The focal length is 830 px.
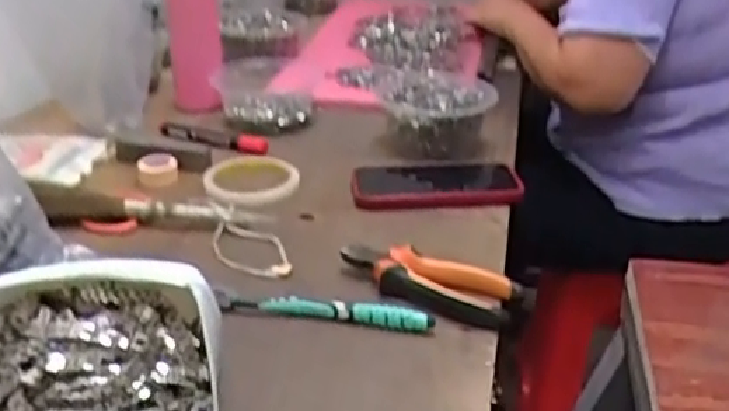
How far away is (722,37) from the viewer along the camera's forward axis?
1153mm

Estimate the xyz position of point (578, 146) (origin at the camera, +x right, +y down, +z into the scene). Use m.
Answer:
(0.328, -0.090, 1.270)

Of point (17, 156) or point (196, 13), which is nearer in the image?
point (17, 156)

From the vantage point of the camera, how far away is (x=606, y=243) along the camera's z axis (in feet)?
4.142

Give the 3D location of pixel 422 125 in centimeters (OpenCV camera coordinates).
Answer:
(6.3, -8.6, 89.3)

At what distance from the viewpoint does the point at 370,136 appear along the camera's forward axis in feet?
3.271

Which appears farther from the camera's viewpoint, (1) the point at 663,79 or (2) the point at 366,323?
(1) the point at 663,79

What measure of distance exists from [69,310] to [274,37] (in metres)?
0.704

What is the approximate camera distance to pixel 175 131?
3.144 feet

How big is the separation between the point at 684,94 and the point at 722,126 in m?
0.069

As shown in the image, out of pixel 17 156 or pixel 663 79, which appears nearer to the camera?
pixel 17 156

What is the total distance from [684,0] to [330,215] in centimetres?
56.8

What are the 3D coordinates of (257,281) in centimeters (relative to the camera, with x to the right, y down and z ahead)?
(-9.2, 6.5, 71.0)

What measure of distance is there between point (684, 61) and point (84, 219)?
84.6 cm

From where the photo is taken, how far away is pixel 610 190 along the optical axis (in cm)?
123.7

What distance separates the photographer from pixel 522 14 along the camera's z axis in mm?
1234

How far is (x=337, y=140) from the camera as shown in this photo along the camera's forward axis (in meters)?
1.042

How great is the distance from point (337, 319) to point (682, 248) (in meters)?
0.830

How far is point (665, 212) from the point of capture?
1.221m

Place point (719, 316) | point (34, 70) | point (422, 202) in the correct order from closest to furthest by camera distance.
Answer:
point (719, 316), point (422, 202), point (34, 70)

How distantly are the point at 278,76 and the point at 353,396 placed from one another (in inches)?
28.47

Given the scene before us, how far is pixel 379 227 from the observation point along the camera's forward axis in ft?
2.688

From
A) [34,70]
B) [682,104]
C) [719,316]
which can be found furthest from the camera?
[682,104]
